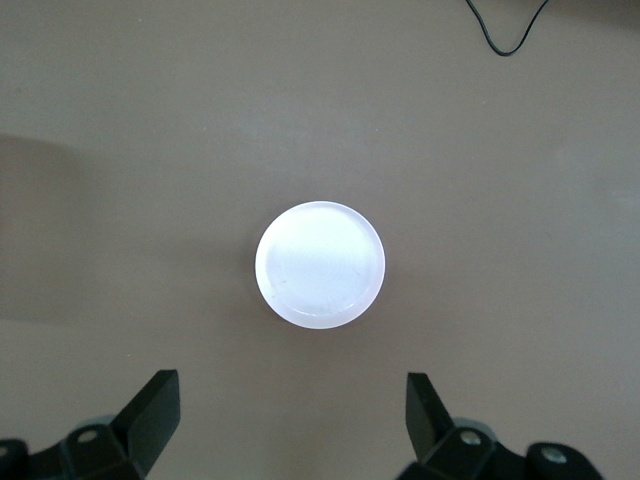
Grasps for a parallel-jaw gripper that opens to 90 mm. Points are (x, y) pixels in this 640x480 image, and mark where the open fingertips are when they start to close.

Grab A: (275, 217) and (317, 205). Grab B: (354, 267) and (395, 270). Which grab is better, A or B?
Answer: B

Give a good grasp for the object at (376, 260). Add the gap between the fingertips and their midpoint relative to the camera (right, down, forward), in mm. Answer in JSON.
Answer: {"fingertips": [[265, 219], [287, 231]], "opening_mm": 34, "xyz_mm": [-66, -23, 555]}

